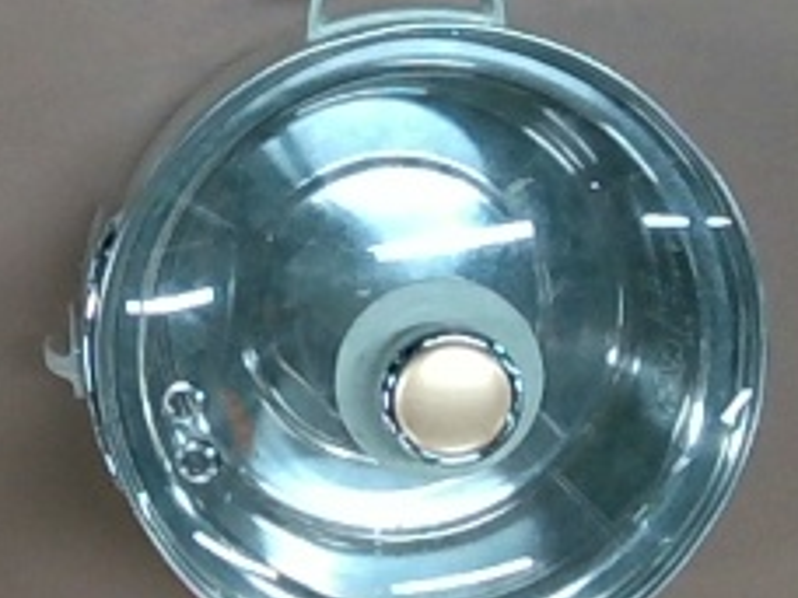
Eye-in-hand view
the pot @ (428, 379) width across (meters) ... 0.254
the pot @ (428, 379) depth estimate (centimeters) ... 44.2
